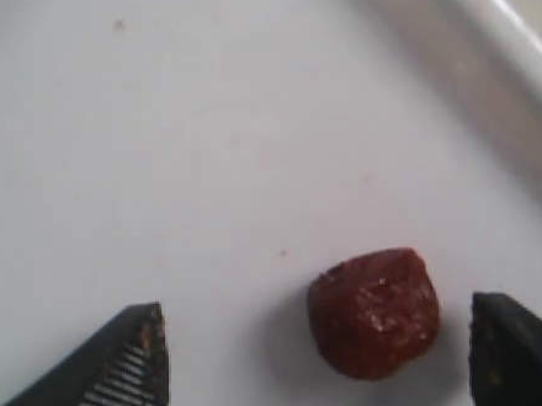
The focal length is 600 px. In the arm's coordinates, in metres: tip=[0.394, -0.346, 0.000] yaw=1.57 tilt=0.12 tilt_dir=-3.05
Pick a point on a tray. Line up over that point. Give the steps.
Tray: at (506, 37)
Spot straight below the gripper: (315, 342)
Error right in the picture ≈ 0.036 m
Error up in the picture ≈ 0.059 m
Picture right, in the arm's axes = (cos(yaw), sin(yaw)) = (cos(1.57), sin(1.57)) = (0.001, 1.000)
Picture up, in the arm's axes = (-sin(yaw), cos(yaw)) = (-1.000, 0.001)
Move = error right × picture right + error up × picture up = 0.036 × (0.001, 1.000) + 0.059 × (-1.000, 0.001) = (-0.059, 0.036) m
New position = tip + move = (0.394, -0.346) + (-0.059, 0.036) = (0.335, -0.310) m
Distance to move = √((-0.059)² + 0.036²) = 0.069 m
Lined up to begin with (within 0.02 m)? 0.069 ≥ 0.02, so no
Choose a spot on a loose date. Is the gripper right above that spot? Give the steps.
Loose date: at (373, 313)
Spot straight below the gripper: (315, 342)
Error right in the picture ≈ 0.011 m
Error up in the picture ≈ 0.009 m
Picture right, in the arm's axes = (cos(yaw), sin(yaw)) = (cos(1.57), sin(1.57)) = (0.001, 1.000)
Picture up, in the arm's axes = (-sin(yaw), cos(yaw)) = (-1.000, 0.001)
Move = error right × picture right + error up × picture up = 0.011 × (0.001, 1.000) + 0.009 × (-1.000, 0.001) = (-0.009, 0.011) m
New position = tip + move = (0.394, -0.346) + (-0.009, 0.011) = (0.385, -0.335) m
Distance to move = √((-0.009)² + 0.011²) = 0.014 m
Lined up (within 0.02 m)? 0.014 < 0.02, so yes
